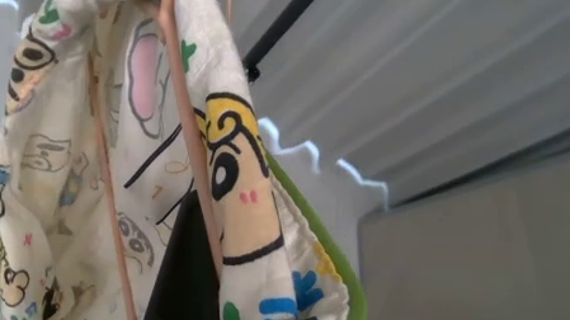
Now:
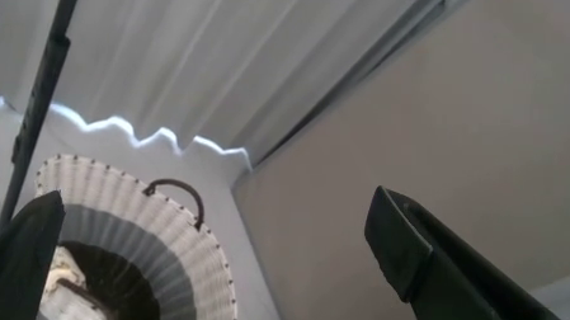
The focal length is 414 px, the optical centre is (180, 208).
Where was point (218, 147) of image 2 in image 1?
[359, 176]
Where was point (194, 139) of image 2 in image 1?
[338, 161]
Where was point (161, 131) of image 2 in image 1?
[307, 144]
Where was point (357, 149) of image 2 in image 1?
[521, 231]
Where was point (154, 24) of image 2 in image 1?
[338, 42]
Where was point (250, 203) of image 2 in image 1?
[373, 243]
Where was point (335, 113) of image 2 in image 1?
[509, 183]
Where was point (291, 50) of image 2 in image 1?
[481, 101]
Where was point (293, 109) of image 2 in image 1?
[459, 162]
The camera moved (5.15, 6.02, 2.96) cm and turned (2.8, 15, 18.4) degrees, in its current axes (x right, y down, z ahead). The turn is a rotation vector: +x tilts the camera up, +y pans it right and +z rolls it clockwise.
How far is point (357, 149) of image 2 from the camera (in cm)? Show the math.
In image 1: (521, 231)
Lens distortion: too large to triangulate
Depth ≈ 133.4 cm
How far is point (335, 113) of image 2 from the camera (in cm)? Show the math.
In image 1: (509, 183)
Lens distortion: too large to triangulate
Depth ≈ 142.4 cm
